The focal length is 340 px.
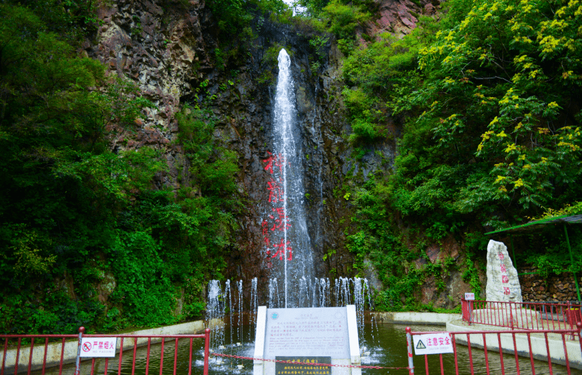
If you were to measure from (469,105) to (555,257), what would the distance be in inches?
231

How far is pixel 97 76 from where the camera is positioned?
884 centimetres

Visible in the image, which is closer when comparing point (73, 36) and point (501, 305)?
point (501, 305)

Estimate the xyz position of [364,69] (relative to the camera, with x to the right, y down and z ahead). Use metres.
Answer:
(3.61, -5.83, 16.52)

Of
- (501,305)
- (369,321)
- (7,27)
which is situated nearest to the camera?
(7,27)

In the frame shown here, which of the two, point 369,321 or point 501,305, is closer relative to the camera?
point 501,305

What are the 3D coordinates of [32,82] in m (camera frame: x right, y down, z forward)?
(-5.22, -2.12, 6.79)

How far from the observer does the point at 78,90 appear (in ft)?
23.7

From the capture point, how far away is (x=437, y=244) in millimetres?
12727

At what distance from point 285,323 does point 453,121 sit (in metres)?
10.7

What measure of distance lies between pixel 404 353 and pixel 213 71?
13920 mm

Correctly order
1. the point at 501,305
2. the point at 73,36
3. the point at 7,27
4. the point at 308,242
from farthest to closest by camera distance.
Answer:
the point at 308,242, the point at 73,36, the point at 501,305, the point at 7,27

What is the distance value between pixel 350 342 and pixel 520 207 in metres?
10.5

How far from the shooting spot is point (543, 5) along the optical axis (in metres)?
10.9

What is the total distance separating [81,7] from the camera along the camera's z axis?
11125 millimetres

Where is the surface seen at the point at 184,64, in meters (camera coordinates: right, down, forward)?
(-4.47, -5.17, 14.09)

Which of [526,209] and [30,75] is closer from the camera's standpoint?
[30,75]

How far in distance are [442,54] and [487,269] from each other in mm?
8605

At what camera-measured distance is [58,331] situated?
6652 mm

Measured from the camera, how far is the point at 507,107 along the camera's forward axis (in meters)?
10.5

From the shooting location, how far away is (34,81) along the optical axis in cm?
682

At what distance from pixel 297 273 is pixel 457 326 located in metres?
6.18

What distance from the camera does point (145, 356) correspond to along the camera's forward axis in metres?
6.98
